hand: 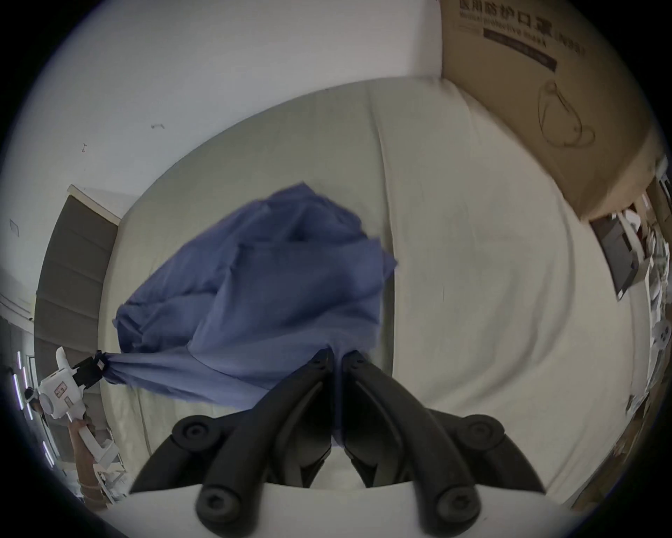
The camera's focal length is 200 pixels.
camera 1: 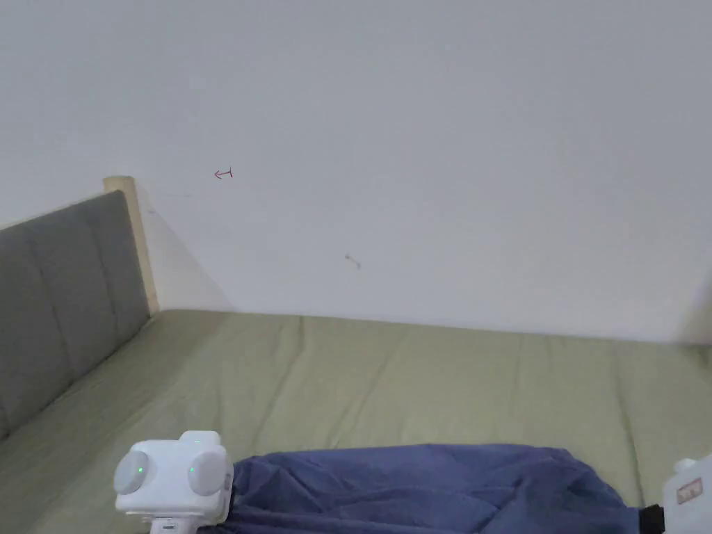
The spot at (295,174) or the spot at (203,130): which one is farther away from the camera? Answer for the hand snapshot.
Of the spot at (295,174) and the spot at (203,130), the more distant from the viewpoint is the spot at (203,130).
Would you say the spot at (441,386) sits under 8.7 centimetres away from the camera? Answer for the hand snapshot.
No.
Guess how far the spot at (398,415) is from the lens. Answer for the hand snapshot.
The distance between the camera and the spot at (398,415) comes out to 5 centimetres.
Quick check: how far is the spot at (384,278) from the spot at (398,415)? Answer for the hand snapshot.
The distance separating the spot at (384,278) and the spot at (398,415) is roughly 15 centimetres.
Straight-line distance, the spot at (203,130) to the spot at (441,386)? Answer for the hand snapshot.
The actual distance between the spot at (203,130) and the spot at (441,386) is close to 84 centimetres.
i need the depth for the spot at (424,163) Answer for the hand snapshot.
The spot at (424,163) is at a depth of 24 centimetres.
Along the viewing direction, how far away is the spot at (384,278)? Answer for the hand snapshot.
From the lens, the spot at (384,278) is about 20 centimetres away.
